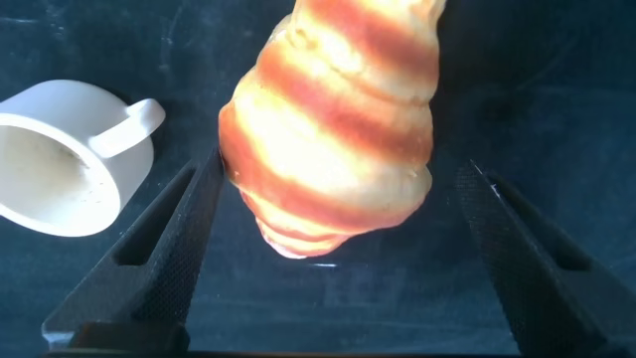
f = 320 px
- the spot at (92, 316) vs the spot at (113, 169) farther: The spot at (113, 169).
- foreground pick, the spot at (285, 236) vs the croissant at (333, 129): The croissant at (333, 129).
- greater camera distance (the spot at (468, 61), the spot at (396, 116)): The spot at (468, 61).
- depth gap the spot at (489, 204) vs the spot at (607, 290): 3.1 centimeters.
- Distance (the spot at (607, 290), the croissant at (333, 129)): 7.4 centimeters.
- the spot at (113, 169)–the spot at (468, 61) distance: 13.8 centimeters.
